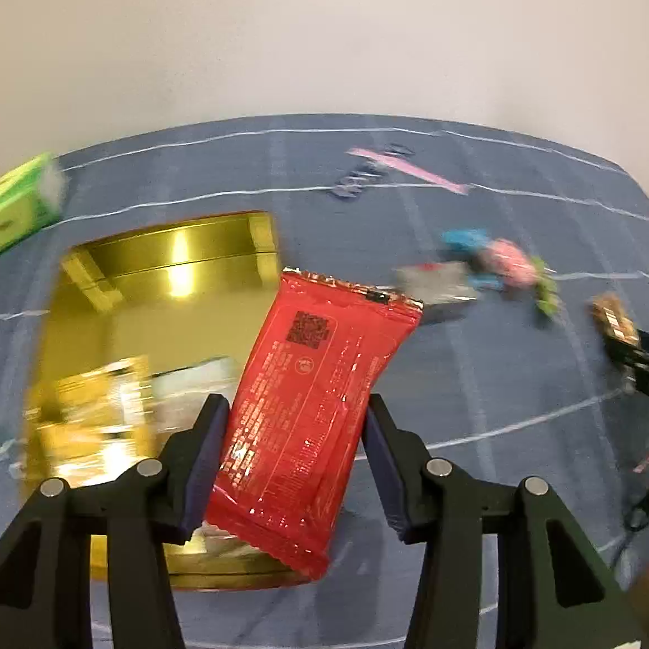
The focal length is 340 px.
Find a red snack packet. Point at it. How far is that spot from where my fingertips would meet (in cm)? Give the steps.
Where the fingertips would meet: at (292, 398), depth ≈ 13.1 cm
Red snack packet: at (316, 404), depth ≈ 11.3 cm
Forward = object depth − fingertip depth = 11.3 − 13.1 = -1.8 cm
Right of the fingertips ≈ 0.8 cm
Down from the fingertips ≈ -0.3 cm
Distance = √(forward² + right² + down²) = √((-1.8)² + 0.8² + (-0.3)²) = 2.0 cm
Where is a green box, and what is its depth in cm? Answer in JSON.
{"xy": [13, 204], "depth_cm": 27.9}
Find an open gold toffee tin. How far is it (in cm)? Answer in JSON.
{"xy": [166, 259], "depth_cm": 27.0}
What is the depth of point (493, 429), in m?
0.20
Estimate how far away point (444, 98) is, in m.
0.39
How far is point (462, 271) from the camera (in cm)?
23.8
